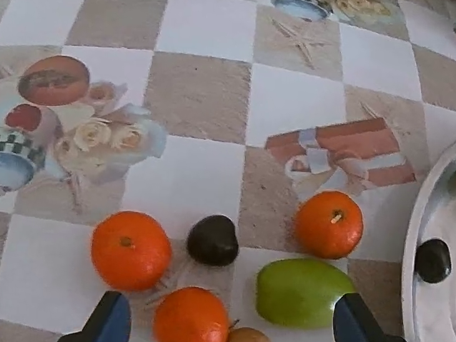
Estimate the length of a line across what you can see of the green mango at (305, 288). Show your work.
Physical span ~ 3.5 cm
Edge pixels: (304, 328), (307, 258)
Apparent span = sqrt((307 - 304)**2 + (328 - 258)**2) = 70 px
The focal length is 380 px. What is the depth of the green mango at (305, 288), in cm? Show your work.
Depth = focal length * physical span / apparent span = 380 * 3.5 / 70 = 19.0 cm
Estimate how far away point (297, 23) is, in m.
0.27
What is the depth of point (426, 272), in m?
0.21
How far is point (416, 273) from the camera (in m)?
0.22
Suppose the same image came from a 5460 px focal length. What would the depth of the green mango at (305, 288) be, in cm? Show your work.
Depth = focal length * physical span / apparent span = 5460 * 3.5 / 70 = 273.0 cm
